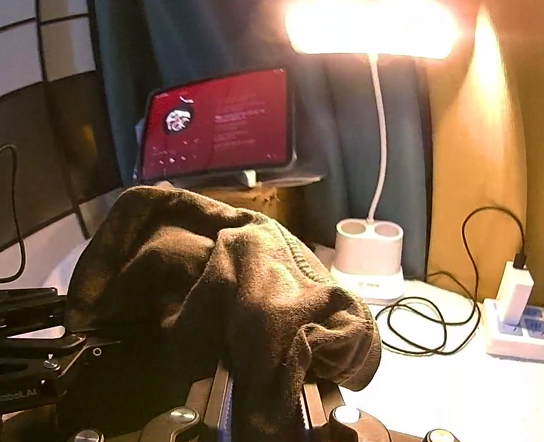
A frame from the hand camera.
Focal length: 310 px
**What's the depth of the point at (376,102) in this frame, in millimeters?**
323 millimeters.

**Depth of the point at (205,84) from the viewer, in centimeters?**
45.6 centimeters.

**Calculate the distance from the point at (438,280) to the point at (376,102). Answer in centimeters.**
25.4 centimeters.

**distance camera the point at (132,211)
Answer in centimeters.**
14.5 centimeters.

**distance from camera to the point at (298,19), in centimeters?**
26.0 centimeters.

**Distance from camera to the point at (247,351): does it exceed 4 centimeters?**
Yes.

